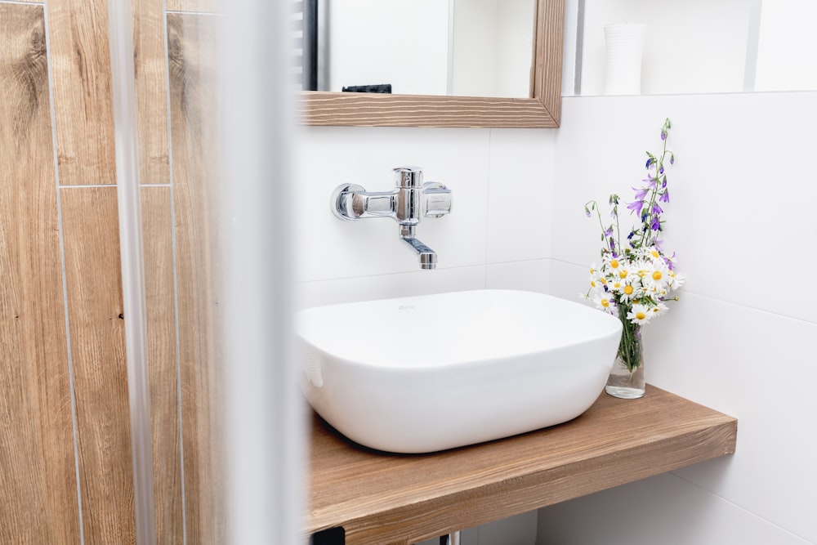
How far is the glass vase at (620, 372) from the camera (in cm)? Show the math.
Edges: (637, 327), (637, 398)
Real span ~ 13.2 cm
Span in the image = 398 - 327 = 71 px
Focal length ~ 690 px
Depth = focal length * real span / span in the image = 690 * 13.2 / 71 = 128.3 cm
